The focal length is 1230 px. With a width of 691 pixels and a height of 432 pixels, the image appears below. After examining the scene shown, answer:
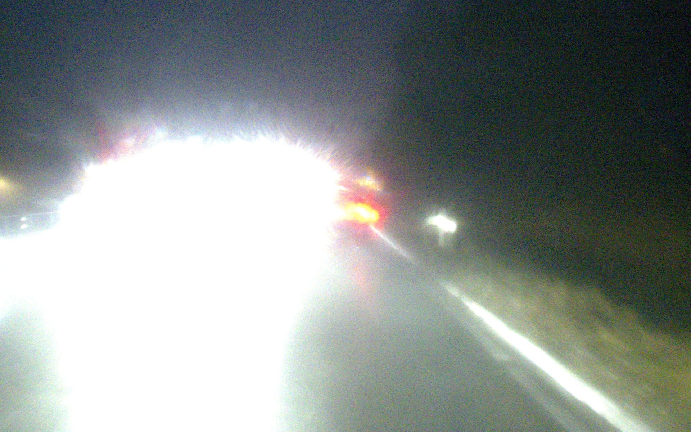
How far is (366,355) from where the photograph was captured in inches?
427

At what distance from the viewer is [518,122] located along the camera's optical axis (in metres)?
54.2

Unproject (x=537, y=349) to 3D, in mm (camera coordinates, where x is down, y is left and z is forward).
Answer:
(1227, -1747, 11066)

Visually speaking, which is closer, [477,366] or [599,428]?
[599,428]

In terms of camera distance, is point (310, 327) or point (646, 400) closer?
point (646, 400)

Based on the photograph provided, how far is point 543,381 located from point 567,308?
2494 mm

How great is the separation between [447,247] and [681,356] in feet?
59.3

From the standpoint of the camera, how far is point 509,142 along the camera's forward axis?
54890 mm

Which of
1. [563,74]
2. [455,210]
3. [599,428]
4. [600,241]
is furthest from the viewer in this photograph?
[563,74]

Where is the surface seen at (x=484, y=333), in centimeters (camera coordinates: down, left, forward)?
(127, -147, 1288)

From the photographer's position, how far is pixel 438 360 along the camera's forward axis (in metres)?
10.8

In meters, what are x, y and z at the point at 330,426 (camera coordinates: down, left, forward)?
(1.31, 0.08, 7.56)

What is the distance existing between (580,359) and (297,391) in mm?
2380

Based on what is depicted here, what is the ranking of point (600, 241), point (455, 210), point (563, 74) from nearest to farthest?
point (455, 210), point (600, 241), point (563, 74)

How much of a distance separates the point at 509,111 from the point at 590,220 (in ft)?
70.9

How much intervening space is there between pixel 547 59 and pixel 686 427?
102 feet

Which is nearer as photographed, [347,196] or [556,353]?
[556,353]

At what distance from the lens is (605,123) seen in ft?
120

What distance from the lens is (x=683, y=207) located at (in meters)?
24.8

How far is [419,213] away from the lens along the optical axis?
27126mm

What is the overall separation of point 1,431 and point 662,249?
2131 cm

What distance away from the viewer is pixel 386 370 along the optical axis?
32.7 feet

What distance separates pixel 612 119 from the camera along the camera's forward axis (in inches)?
1456
